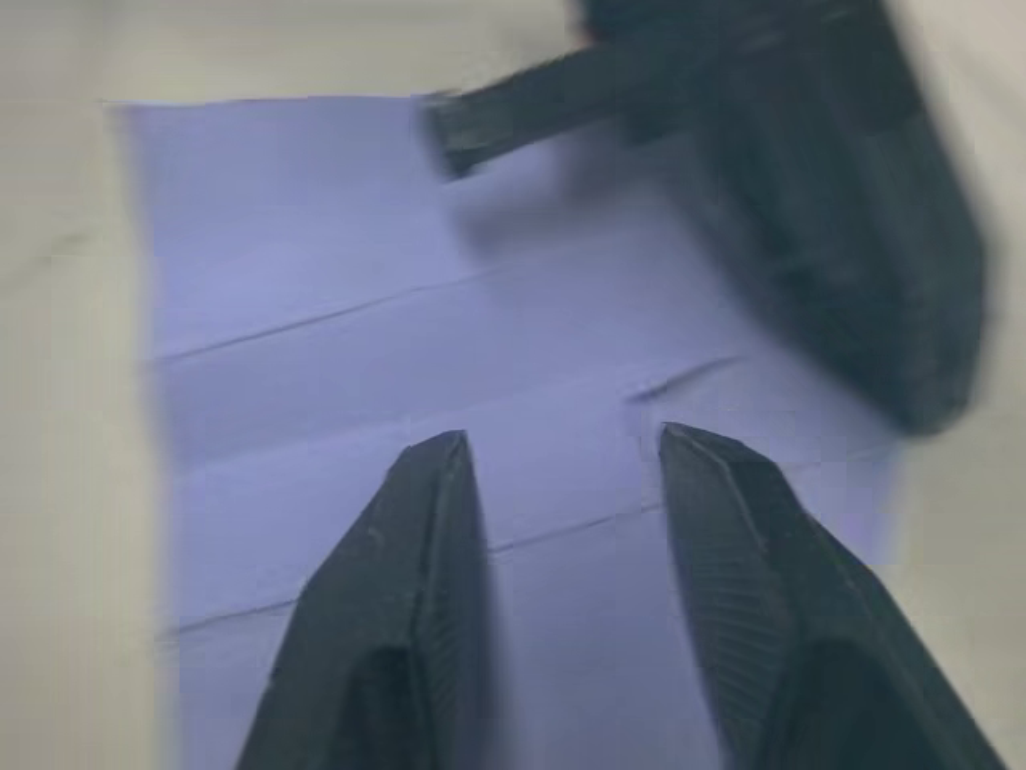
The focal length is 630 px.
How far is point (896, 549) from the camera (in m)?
0.10
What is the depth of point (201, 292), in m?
0.12
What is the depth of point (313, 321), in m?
0.12
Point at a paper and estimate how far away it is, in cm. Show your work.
Position in the image: (355, 305)
Edge pixels: (164, 433), (890, 433)
Size in pixels = 890 - 164 = 726 px
Real size: about 12.8 cm
Distance from the camera = focal length * real size / size in pixels = 630 * 12.8 / 726 = 11.1 cm
